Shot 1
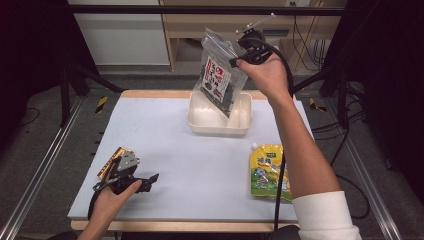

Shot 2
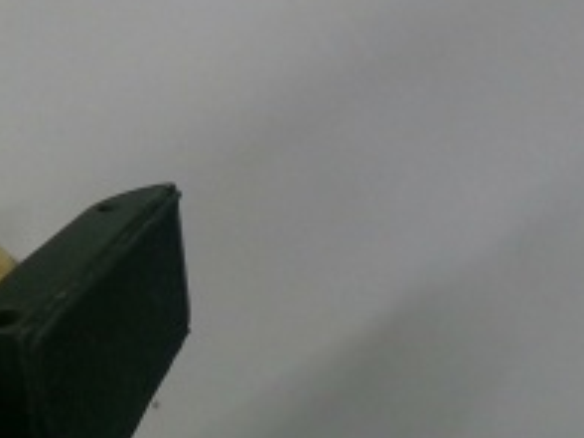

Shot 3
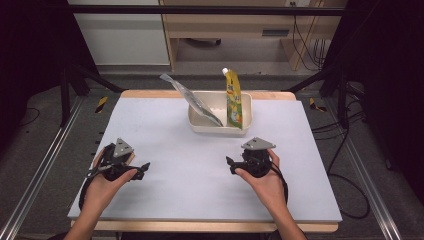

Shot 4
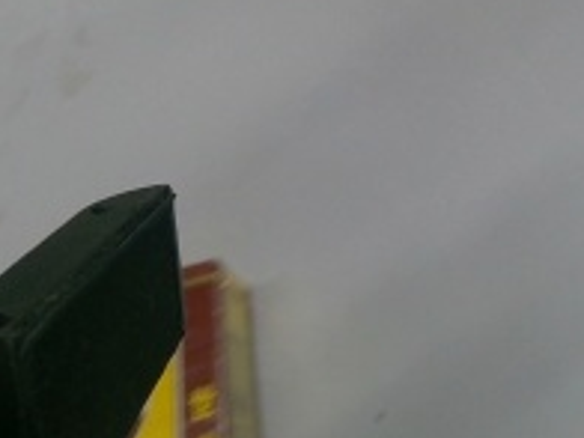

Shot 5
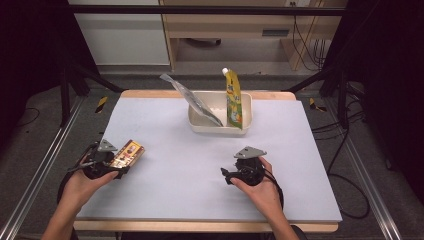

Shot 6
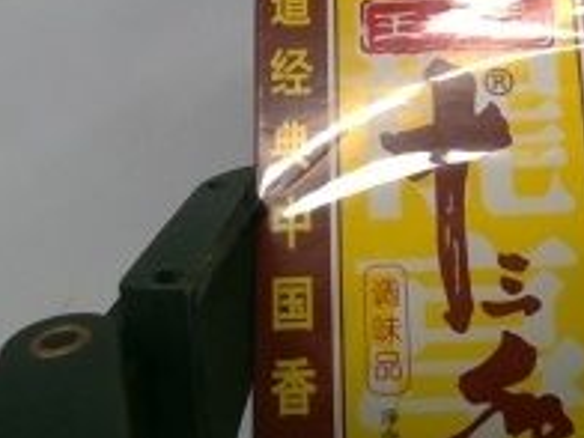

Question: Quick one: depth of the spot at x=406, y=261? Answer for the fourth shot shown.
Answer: 0.181 meters

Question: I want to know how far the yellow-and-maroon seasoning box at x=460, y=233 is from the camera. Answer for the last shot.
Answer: 0.078 meters

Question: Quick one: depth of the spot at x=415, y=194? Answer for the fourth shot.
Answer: 0.188 meters

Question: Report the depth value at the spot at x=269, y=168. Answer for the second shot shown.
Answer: 0.174 meters

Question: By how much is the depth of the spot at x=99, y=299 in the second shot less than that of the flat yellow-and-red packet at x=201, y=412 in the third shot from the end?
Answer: 0.084 meters

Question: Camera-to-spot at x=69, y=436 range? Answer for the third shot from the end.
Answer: 0.074 meters

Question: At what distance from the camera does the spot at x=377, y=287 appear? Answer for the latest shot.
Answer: 0.079 meters

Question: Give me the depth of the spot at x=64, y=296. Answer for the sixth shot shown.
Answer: 0.173 meters

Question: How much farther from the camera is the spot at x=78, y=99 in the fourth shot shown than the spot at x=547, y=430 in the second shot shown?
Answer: 0.111 meters

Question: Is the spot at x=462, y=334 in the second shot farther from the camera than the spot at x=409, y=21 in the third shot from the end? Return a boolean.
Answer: False

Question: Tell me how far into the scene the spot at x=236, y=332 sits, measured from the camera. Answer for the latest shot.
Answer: 0.077 meters

